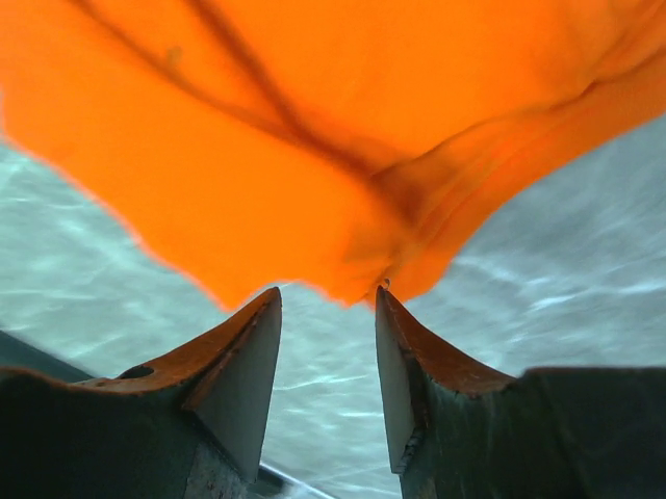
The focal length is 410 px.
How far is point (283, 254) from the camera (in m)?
0.225
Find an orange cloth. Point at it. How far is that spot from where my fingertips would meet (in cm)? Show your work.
Where the fingertips would meet: pixel (326, 298), depth ≈ 14.9 cm
Orange cloth: pixel (327, 145), depth ≈ 17.9 cm
Ahead = object depth - fingertip depth = 17.9 - 14.9 = 3.0 cm
Right of the fingertips ≈ -0.1 cm
Down from the fingertips ≈ -6.3 cm
Straight-line distance = √(ahead² + right² + down²) = √(3.0² + (-0.1)² + (-6.3)²) = 7.0 cm
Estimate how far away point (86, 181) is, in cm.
22.3
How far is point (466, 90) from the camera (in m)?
0.154
